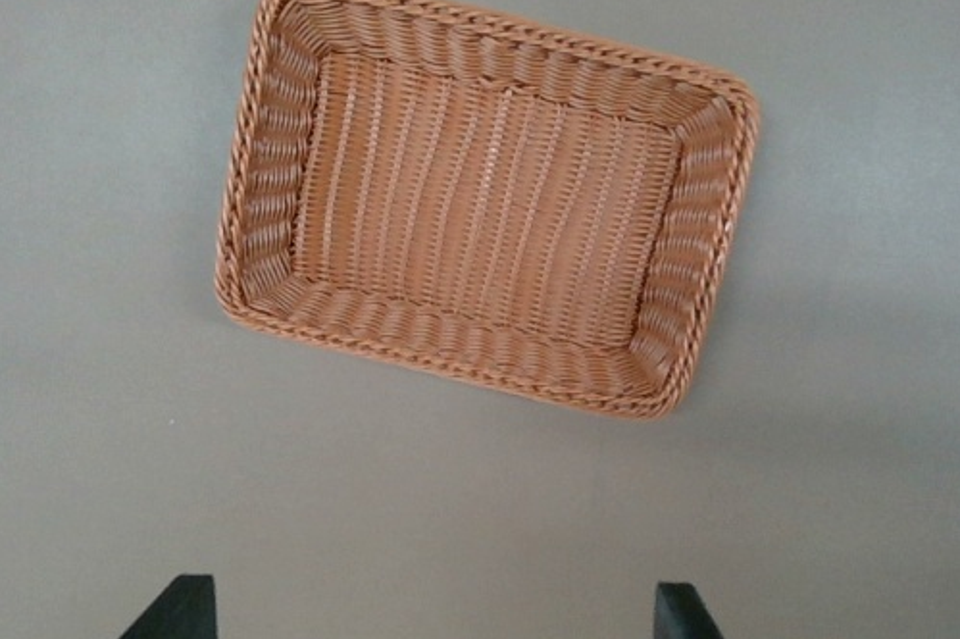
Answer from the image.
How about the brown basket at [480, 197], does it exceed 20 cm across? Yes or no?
Yes.
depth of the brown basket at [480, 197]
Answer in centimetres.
About 56.6 cm.
